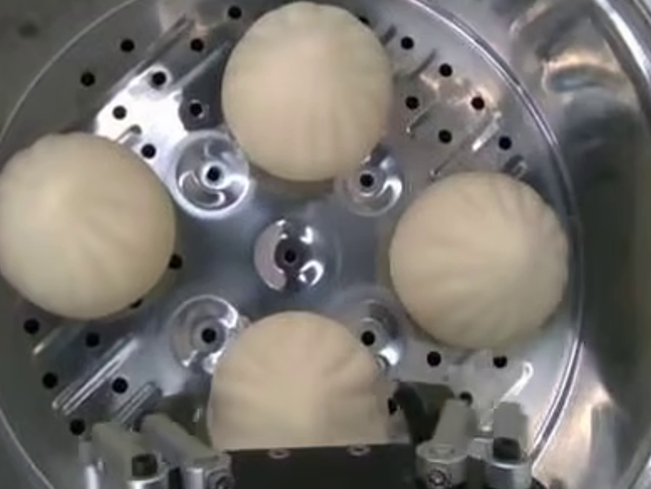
the point at [97, 173] vs the point at [69, 44] farther: point at [69, 44]
the point at [372, 257] camera distance (inches): 10.0
the point at [526, 285] observed depth (inches): 8.5
depth reading for the point at [404, 104] (inches): 10.6
est. distance the point at [372, 257] to the point at [97, 173] (inches): 4.9
